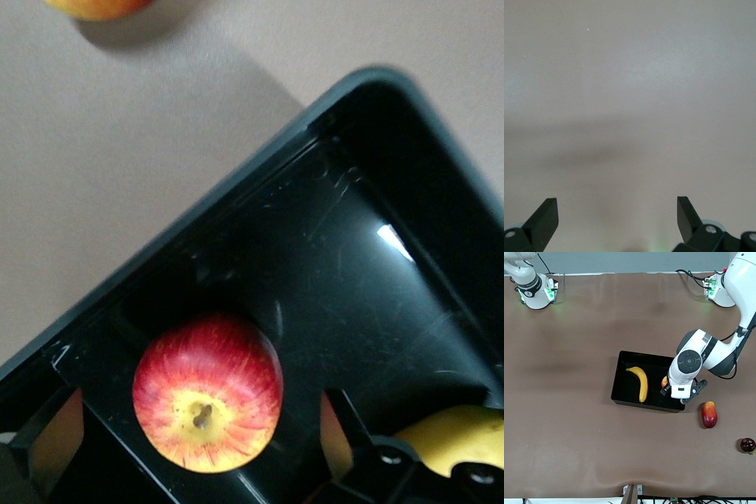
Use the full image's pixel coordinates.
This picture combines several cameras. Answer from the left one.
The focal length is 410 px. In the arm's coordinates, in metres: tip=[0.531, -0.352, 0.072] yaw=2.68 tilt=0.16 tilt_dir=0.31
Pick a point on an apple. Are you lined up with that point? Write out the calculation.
Apple: pixel (208, 392)
Where the gripper would land: (206, 394)
Gap right in the image ≈ 0.001 m
Gap up in the image ≈ 0.000 m
Image right, in the arm's axes = (cos(yaw), sin(yaw)) = (cos(2.68), sin(2.68)) = (-0.895, 0.445)
Image up, in the arm's axes = (-sin(yaw), cos(yaw)) = (-0.445, -0.895)
Move = gap right · image right + gap up · image up = 0.001 · (-0.895, 0.445) + 0.000 · (-0.445, -0.895) = (-0.001, 0.000) m
Goal = tip + move = (0.531, -0.352) + (-0.001, 0.000) = (0.530, -0.352) m
Distance to move = √((-0.001)² + 0.000²) = 0.001 m
Lined up (within 0.02 m)? 0.001 < 0.02, so yes
